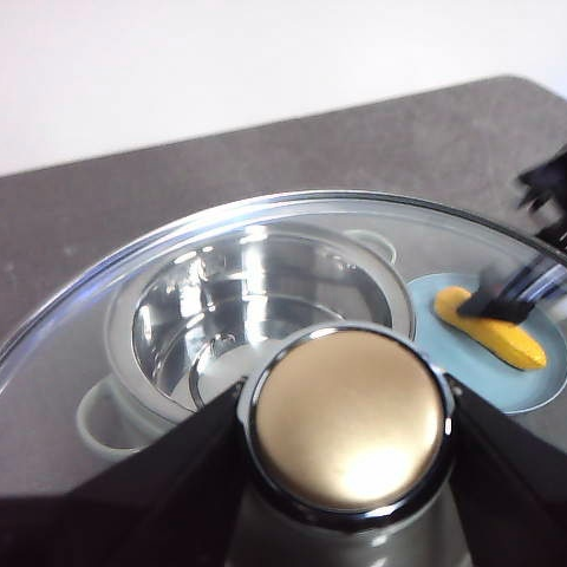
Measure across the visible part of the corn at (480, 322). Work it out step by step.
Actual size: about 13.3 cm
Edges: (437, 293), (543, 366)
Size in pixels = sqrt((543 - 437)^2 + (366 - 293)^2) = 129 px
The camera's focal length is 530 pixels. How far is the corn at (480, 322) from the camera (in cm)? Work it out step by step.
Distance from the camera = focal length * actual size / size in pixels = 530 * 13.3 / 129 = 54.6 cm
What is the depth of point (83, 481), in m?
0.363
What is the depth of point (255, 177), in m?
0.784
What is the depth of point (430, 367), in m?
0.106
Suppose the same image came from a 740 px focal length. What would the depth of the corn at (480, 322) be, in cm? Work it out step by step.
Distance from the camera = focal length * actual size / size in pixels = 740 * 13.3 / 129 = 76.3 cm
